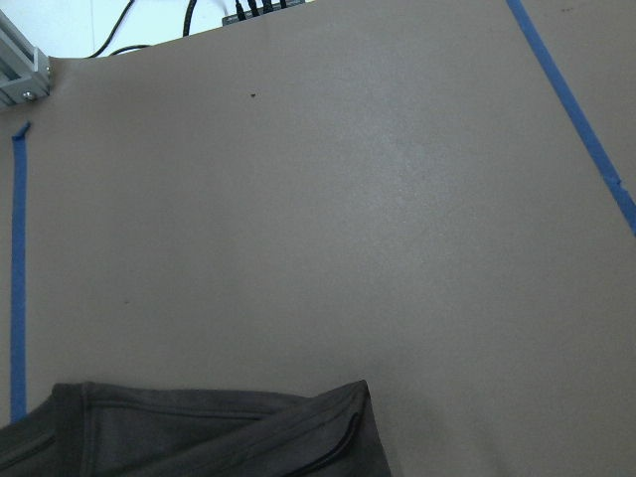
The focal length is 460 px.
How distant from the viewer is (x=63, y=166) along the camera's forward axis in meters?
0.348

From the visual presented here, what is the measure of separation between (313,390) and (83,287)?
0.169m

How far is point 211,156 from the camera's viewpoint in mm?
338

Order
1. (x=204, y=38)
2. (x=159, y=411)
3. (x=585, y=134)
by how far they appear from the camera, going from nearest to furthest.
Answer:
1. (x=159, y=411)
2. (x=585, y=134)
3. (x=204, y=38)

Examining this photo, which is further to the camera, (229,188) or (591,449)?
(229,188)

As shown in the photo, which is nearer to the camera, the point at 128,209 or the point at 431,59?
the point at 128,209

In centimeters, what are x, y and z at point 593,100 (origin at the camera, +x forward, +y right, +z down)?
(32.1, 19.2, -9.5)

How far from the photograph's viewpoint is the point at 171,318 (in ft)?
0.966

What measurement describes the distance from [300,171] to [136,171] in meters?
0.123

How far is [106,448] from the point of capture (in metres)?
0.268

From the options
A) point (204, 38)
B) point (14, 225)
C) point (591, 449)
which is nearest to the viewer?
point (591, 449)

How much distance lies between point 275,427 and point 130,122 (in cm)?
25.1

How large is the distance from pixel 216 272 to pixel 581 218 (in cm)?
23.7

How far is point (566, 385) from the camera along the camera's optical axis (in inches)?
10.05

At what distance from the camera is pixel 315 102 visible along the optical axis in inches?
13.61

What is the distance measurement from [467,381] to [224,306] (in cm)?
15.3

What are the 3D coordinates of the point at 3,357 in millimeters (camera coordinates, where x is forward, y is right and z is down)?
(296, -205, 78)

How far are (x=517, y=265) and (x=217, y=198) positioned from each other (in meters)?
0.203

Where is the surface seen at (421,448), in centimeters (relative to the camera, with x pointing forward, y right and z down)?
(25.1, 5.6, 11.6)

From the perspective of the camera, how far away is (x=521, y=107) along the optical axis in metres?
0.325

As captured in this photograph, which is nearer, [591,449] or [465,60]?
[591,449]

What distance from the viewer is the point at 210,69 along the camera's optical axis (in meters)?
0.369

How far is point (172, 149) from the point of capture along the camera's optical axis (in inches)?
13.53
